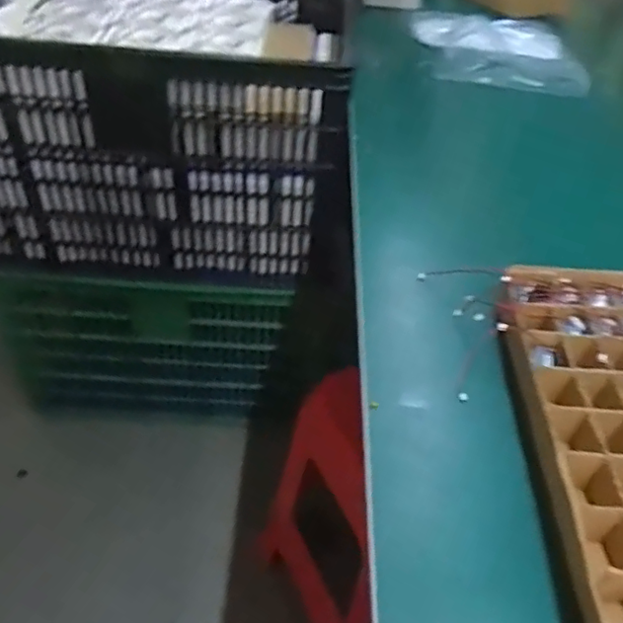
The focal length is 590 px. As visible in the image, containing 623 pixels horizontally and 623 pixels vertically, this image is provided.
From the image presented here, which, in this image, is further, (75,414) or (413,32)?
(75,414)

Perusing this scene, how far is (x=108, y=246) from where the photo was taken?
3.367 feet

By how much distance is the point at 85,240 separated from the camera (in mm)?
1009

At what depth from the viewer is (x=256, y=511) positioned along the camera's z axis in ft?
3.775

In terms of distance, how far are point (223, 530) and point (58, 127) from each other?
782 mm

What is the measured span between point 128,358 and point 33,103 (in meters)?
0.584

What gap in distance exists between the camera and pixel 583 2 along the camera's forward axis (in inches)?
72.34

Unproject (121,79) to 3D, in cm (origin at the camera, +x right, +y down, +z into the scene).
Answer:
(-25.5, -31.2, 81.7)

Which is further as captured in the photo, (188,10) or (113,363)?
(113,363)

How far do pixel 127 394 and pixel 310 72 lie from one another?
829 mm

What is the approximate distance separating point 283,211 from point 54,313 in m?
0.538

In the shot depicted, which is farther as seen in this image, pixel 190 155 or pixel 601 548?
pixel 190 155

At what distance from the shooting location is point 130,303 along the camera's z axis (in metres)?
1.143

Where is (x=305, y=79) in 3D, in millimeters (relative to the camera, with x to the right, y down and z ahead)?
(-8, -316, 822)

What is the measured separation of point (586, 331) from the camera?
0.492m

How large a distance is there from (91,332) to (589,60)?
1.564 m

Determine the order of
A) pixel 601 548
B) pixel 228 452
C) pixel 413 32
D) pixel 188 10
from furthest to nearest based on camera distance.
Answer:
pixel 228 452 → pixel 413 32 → pixel 188 10 → pixel 601 548

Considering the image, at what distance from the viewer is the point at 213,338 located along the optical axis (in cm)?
116.1

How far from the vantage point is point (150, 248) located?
3.380ft

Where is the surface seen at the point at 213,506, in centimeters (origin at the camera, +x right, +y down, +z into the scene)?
(-19.8, 39.7, 119.6)

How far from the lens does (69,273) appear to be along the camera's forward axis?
1092 millimetres

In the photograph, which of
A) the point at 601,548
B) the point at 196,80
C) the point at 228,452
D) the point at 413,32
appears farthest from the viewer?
the point at 228,452

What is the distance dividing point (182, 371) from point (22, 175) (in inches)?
19.30
